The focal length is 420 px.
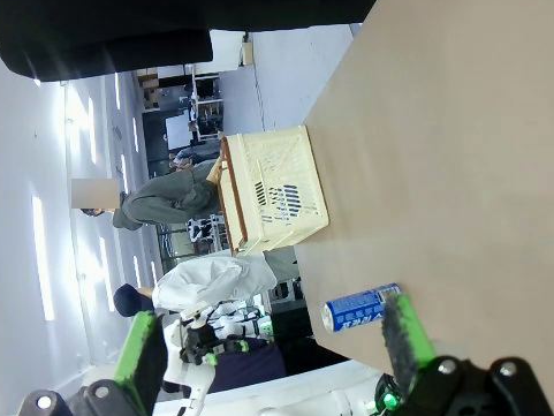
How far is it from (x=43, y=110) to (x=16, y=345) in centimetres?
242.9

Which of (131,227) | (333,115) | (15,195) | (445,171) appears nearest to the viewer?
(445,171)

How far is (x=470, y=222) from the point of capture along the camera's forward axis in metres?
0.450

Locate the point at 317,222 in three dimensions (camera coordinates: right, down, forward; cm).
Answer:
(9.2, 3.4, 93.9)

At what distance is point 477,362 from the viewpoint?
1.523 feet

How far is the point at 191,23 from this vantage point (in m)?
0.635

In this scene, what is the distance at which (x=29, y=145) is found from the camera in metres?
3.244

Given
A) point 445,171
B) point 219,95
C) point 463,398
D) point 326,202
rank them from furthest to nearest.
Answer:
point 219,95, point 326,202, point 445,171, point 463,398

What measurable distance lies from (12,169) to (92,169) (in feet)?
5.988

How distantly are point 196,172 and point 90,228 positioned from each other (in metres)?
3.361

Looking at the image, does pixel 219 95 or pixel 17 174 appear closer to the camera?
pixel 17 174

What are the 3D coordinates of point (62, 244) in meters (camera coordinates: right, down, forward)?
(-2.162, 0.381, 3.783)

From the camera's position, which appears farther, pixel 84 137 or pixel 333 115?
pixel 84 137

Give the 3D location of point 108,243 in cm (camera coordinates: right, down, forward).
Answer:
(-222.4, 48.0, 515.3)

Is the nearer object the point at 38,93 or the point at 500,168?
the point at 500,168

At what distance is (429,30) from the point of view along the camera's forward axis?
0.449m

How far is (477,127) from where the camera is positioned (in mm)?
407

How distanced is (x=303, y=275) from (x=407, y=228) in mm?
722

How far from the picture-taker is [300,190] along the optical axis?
3.065ft

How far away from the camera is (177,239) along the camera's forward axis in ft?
17.150

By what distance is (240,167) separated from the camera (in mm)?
904

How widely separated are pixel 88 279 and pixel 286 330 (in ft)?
8.507

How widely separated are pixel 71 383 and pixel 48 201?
172.8 centimetres
